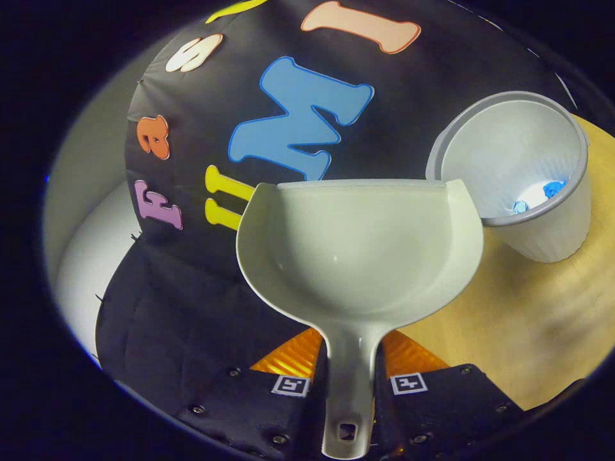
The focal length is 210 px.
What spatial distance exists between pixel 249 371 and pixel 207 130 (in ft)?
2.13

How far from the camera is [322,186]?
0.628 ft

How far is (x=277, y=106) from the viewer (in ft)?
1.42

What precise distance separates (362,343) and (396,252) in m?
0.09

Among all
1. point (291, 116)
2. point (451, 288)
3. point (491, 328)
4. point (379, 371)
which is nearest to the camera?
point (379, 371)

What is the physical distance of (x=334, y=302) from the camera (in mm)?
152

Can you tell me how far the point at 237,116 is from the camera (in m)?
0.46

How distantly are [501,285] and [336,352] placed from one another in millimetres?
377

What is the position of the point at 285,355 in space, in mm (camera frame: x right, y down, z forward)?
(-16, 77, 95)

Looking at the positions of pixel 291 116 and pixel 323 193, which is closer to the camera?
pixel 323 193

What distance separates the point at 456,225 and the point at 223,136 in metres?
0.61

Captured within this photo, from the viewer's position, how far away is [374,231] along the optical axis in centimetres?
16.6

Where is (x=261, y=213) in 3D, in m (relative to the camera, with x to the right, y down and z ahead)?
(-0.046, -0.019, 0.197)

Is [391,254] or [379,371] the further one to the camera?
[391,254]

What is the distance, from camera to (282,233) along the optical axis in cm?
19.1

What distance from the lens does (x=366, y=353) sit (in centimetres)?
9.6

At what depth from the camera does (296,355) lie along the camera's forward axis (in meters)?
0.10

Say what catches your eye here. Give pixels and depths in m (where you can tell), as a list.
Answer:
- pale grey-white plastic dustpan (358, 250): 0.165 m
- garbage bin (541, 237)
